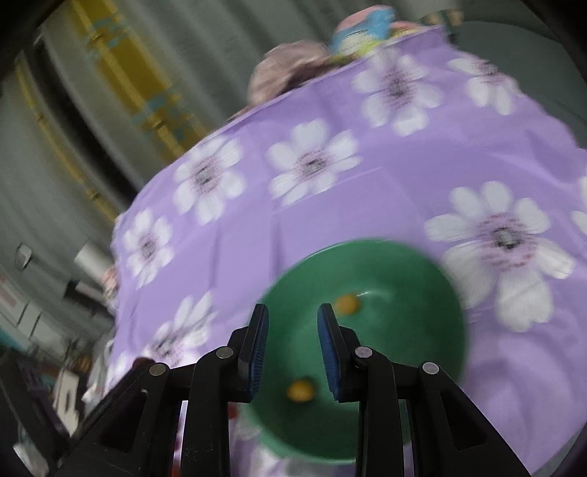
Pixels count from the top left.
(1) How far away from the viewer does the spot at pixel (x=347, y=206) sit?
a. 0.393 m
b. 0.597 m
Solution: a. 0.393 m
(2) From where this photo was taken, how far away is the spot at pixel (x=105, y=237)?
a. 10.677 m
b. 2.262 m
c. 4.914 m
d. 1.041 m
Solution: d. 1.041 m
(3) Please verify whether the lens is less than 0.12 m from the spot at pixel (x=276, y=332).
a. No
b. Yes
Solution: a. No
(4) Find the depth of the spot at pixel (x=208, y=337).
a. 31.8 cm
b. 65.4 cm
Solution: a. 31.8 cm
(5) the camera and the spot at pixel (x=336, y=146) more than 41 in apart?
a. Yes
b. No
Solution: b. No
